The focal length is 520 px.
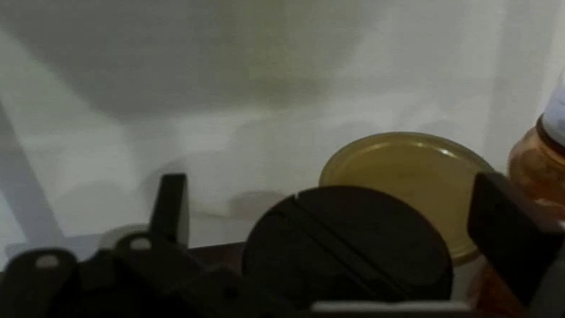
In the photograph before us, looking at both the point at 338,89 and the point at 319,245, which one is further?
the point at 338,89

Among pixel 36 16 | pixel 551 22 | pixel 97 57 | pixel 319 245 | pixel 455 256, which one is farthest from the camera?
pixel 551 22

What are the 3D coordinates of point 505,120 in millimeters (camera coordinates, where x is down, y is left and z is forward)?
(-31, -176, 434)

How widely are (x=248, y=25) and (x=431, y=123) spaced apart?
0.171 m

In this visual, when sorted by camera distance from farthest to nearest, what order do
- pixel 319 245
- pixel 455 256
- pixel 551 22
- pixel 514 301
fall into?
pixel 551 22, pixel 514 301, pixel 455 256, pixel 319 245

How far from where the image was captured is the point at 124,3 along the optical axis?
1.092 ft

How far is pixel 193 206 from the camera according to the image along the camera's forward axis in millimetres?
462

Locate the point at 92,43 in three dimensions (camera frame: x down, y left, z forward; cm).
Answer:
(-7.9, 13.1, 34.8)

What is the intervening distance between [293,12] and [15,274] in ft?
0.943

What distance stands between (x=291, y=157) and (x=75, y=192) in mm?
186

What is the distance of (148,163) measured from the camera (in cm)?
42.2

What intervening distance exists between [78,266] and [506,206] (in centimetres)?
10.9

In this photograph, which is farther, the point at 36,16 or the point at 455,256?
the point at 36,16

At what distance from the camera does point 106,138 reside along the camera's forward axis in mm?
401

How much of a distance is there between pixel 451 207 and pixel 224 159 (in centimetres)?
25.2

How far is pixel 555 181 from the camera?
19.7cm

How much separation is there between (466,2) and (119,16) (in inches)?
9.19

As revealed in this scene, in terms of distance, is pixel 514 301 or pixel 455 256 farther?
pixel 514 301

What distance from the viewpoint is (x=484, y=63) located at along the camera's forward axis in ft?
1.306

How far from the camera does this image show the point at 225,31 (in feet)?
1.165

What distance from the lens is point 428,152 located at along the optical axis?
0.227 m

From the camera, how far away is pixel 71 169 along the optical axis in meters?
0.416

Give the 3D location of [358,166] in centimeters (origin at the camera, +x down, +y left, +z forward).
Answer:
(0.3, -3.1, 22.4)
